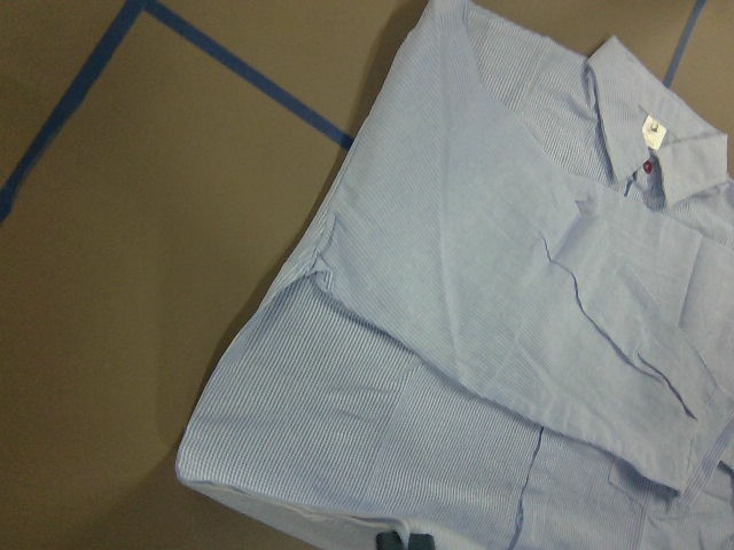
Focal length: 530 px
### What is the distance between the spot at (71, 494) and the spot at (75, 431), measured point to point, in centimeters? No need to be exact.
4 centimeters

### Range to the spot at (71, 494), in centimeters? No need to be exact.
I'd say 30 centimeters.

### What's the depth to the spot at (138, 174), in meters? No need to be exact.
0.33 meters from the camera.

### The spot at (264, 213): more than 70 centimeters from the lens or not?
No.

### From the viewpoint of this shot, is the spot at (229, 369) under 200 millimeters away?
No.

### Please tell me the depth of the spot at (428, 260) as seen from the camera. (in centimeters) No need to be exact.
Close to 39 centimeters.

